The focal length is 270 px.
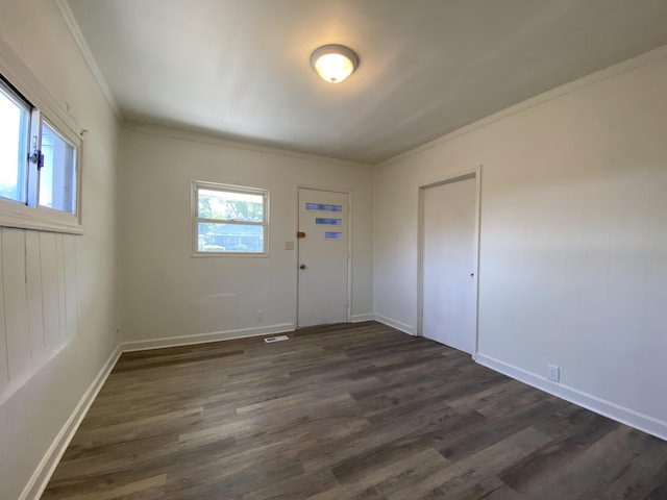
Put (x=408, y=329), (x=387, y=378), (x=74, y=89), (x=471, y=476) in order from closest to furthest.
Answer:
(x=471, y=476) < (x=74, y=89) < (x=387, y=378) < (x=408, y=329)

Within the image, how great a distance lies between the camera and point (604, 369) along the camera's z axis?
2.07 meters

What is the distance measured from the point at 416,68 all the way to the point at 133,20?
1.94 metres

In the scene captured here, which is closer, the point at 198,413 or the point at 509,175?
the point at 198,413

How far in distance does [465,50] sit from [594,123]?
1.23 metres

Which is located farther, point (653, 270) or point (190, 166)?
point (190, 166)

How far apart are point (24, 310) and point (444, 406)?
266 cm

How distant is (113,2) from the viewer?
1563 mm

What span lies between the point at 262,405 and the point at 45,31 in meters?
2.67

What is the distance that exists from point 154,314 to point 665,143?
4.85 metres

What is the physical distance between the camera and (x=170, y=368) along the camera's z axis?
9.02 ft

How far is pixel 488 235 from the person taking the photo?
289cm

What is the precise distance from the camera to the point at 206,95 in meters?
2.52

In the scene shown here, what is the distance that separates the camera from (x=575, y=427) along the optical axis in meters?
1.91

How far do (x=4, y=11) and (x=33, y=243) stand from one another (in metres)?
0.99

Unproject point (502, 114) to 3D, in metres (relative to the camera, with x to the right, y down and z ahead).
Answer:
(1.71, -1.37, 2.73)

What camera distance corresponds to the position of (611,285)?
6.73 ft

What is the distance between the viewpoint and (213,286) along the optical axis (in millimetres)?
3547

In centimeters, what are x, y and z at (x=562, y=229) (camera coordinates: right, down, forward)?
(195, -17, 231)

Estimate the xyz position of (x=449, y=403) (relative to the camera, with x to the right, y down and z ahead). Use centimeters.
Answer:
(94, 124, 218)

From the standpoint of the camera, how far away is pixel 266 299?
12.7 feet

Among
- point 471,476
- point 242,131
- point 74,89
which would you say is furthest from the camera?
point 242,131

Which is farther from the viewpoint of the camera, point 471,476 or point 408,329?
point 408,329
